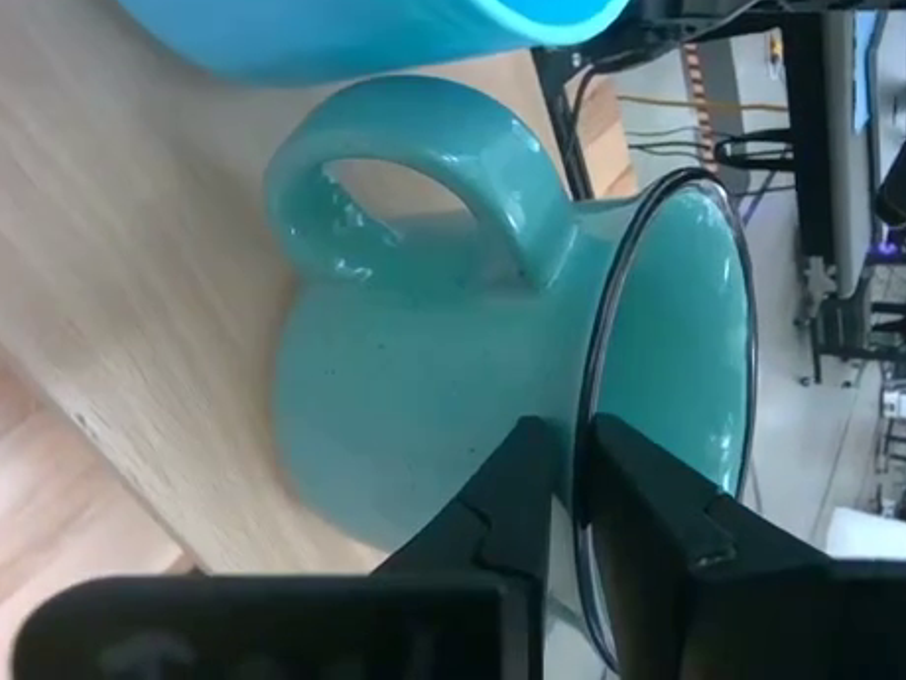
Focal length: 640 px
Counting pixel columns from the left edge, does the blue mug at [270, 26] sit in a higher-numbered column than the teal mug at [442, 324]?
no

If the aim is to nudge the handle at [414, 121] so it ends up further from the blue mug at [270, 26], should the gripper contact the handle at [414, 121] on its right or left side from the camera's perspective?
left

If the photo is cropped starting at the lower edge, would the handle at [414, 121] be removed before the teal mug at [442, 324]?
no

